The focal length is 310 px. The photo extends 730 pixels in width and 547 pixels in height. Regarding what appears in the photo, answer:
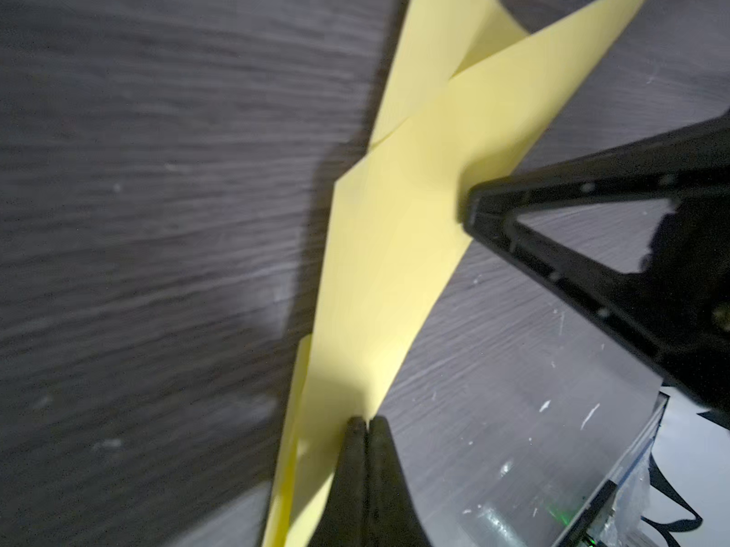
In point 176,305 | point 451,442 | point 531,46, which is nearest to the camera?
point 176,305

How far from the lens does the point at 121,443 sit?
2.56 inches

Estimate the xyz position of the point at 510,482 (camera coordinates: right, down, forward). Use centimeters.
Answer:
(9.3, 12.5, 20.1)

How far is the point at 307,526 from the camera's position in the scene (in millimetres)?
102

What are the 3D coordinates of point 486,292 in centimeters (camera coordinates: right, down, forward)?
(4.9, 0.7, 12.4)

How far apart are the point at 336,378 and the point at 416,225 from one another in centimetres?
4.9

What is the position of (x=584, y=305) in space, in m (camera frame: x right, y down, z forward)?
(0.062, 0.008, 0.087)

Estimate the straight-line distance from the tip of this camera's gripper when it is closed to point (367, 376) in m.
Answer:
0.02

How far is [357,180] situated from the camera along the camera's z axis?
0.07 m

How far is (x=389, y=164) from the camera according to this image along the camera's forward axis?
7.8cm

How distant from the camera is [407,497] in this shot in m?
0.07

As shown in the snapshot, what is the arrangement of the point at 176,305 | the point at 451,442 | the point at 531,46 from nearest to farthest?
the point at 176,305, the point at 531,46, the point at 451,442

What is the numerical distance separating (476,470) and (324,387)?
12.4cm

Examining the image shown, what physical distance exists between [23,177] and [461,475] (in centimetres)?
18.7

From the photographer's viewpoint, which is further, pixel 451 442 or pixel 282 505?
pixel 451 442

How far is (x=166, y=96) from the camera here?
52 millimetres

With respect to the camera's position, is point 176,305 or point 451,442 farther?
point 451,442

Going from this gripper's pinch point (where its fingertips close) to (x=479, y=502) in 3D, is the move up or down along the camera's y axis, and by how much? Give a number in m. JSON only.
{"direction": "down", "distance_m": 0.075}

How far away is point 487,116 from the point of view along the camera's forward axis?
9.2cm

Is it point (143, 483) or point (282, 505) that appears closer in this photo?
point (143, 483)

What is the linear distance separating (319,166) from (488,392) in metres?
0.13

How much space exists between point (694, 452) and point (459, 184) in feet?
2.26

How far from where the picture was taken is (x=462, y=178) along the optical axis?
0.310 feet

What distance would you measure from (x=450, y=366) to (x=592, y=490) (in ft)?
1.28

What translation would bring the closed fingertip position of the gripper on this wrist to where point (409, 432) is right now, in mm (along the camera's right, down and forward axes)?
(19, 11, 28)

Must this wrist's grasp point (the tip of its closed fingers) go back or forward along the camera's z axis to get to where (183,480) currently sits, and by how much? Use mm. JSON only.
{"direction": "back", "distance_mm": 20}

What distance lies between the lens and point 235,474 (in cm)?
8.4
